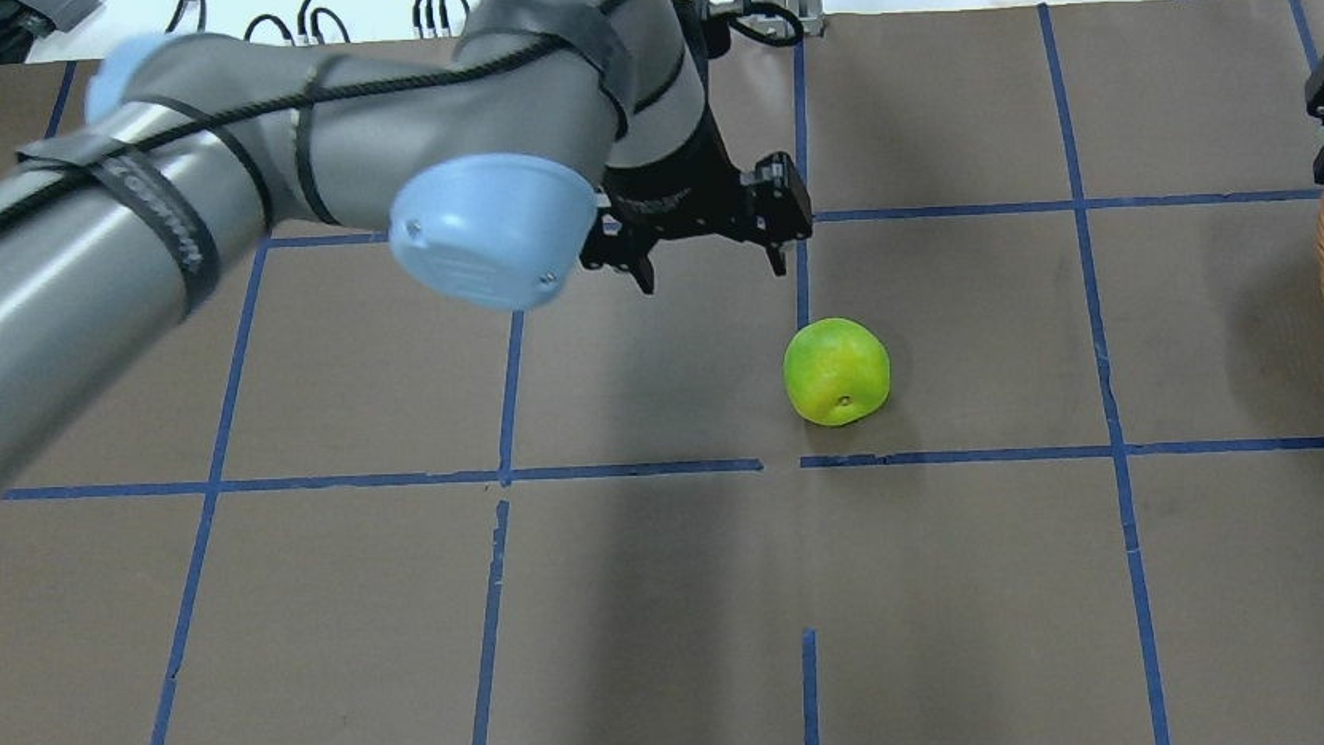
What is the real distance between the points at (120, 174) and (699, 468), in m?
0.521
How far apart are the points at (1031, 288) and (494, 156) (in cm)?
59.7
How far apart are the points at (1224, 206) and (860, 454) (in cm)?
39.4
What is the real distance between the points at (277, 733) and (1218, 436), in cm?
74.8
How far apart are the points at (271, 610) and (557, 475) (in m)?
0.241
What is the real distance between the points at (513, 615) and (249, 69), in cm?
46.8
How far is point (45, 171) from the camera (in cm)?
39.6
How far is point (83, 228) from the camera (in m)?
0.391
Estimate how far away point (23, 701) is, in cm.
83.5
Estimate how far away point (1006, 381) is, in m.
0.904
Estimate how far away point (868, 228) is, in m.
0.977
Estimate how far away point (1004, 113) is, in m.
1.014
